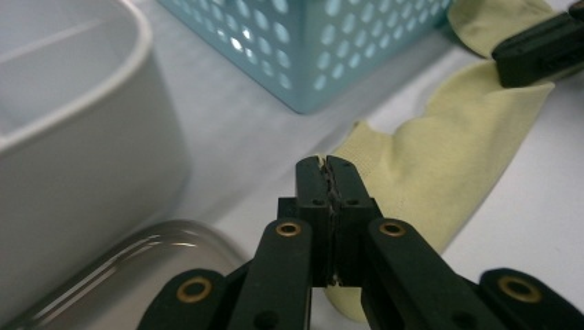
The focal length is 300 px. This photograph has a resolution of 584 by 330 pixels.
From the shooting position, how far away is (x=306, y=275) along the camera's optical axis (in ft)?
0.190

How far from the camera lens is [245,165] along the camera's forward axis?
0.540 feet

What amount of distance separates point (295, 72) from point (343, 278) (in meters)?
0.110

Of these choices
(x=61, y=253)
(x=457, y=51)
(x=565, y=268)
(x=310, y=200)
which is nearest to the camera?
(x=310, y=200)

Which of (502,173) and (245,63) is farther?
(245,63)

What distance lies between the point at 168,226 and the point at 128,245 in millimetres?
18

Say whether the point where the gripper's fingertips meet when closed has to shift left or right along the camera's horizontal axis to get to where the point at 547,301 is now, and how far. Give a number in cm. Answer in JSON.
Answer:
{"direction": "right", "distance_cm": 3.5}

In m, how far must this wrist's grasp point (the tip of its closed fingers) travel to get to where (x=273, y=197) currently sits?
0.046

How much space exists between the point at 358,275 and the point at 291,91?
4.64 inches

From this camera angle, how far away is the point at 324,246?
0.266ft

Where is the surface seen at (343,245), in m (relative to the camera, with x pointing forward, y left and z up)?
(0.080, -0.014, -0.022)

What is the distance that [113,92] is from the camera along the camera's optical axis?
0.087m

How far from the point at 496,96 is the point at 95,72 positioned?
0.214 metres

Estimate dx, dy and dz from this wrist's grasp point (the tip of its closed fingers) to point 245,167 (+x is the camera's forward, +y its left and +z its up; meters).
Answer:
(0.051, 0.035, 0.006)

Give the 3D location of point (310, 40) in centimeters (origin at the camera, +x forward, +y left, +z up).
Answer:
(13.7, -0.8, 5.7)

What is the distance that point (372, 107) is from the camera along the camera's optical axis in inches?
7.50

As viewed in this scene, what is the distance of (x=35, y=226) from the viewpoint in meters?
0.095

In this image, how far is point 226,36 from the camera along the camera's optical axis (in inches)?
7.45

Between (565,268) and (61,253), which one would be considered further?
(565,268)

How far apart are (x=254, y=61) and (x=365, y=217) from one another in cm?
13.7

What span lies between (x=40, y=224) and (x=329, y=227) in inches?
3.68

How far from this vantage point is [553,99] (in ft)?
0.652

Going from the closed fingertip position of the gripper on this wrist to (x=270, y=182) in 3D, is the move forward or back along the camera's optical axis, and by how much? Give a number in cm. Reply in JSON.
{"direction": "forward", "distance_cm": 4.6}

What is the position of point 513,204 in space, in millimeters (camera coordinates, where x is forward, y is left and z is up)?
(156, -116, -21)

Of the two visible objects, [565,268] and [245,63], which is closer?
[565,268]

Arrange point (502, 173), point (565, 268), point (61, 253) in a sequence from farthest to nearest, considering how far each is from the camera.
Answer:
point (502, 173) → point (565, 268) → point (61, 253)

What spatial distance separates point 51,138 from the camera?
0.263 ft
